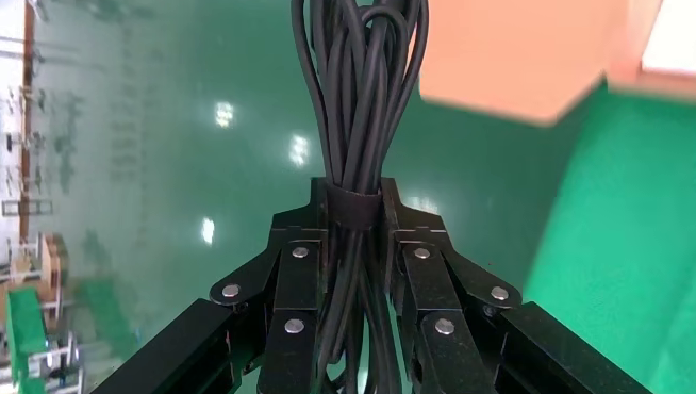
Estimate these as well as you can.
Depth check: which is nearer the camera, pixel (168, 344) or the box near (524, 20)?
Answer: Pixel (168, 344).
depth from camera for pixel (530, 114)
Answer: 42.3 cm.
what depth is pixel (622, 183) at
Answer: 38.4 cm.
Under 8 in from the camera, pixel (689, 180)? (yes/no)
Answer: No.
